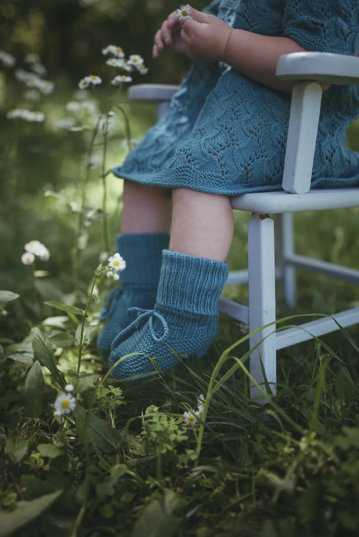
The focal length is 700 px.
Operator: How far is it from the stool leg at (261, 300) over to the teal knitted sock at (172, 317)?
A) 125 mm
B) 179 mm
C) 87 mm
Robot: C
Operator: how far away is the stool leg at (261, 300) from the camera in this shot
A) 660 mm
B) 1325 mm
Robot: A
Operator: Estimate the camera's range to the ribbed bootie cuff at (190, 283).
A) 80 mm
B) 661 mm
C) 326 mm
D) 161 mm
Robot: B
Operator: Looking from the camera, how much further away is pixel (357, 295) than pixel (145, 349)?
A) 95 mm
B) 292 mm
C) 201 mm
D) 139 mm
Robot: B
